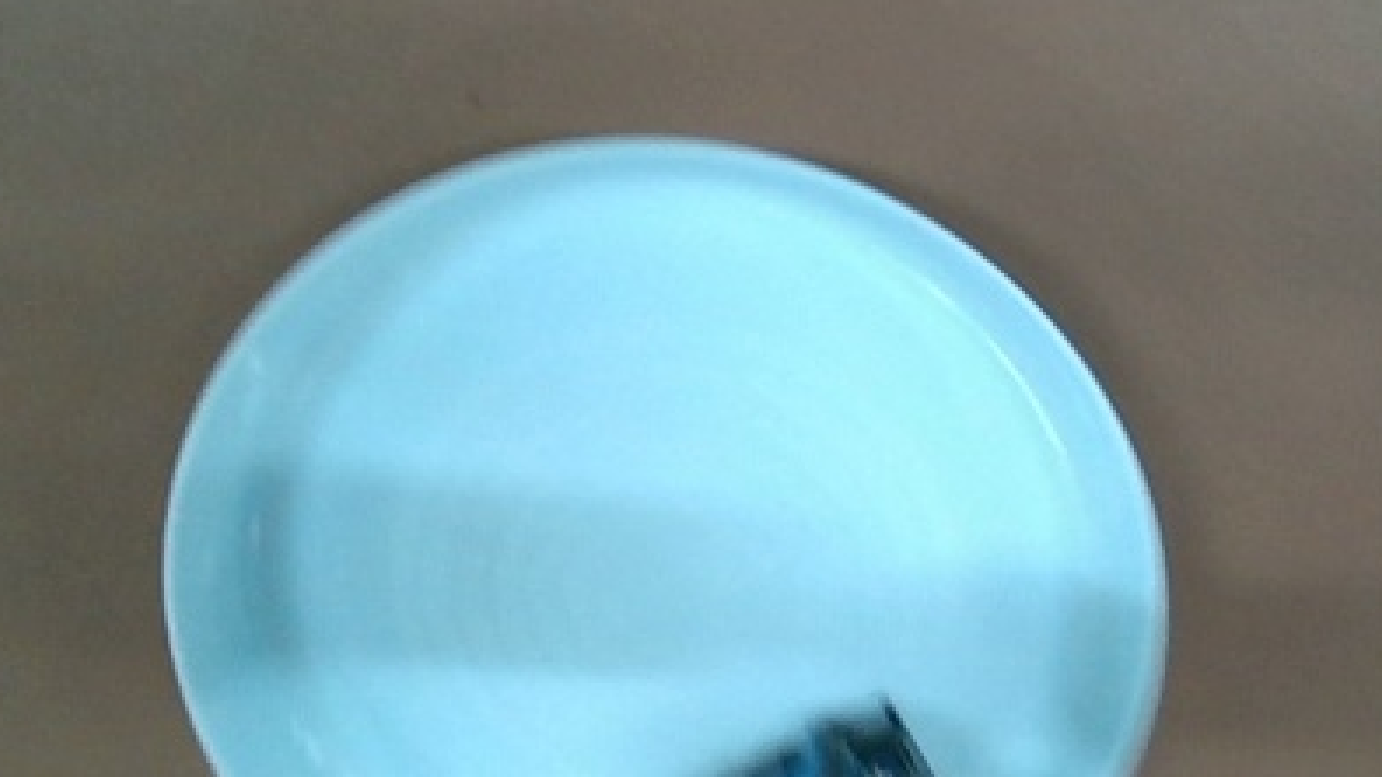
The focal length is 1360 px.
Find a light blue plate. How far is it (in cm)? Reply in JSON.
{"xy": [631, 456], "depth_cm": 25.9}
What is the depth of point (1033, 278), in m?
0.251
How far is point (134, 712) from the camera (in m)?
0.280
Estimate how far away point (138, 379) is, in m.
0.257
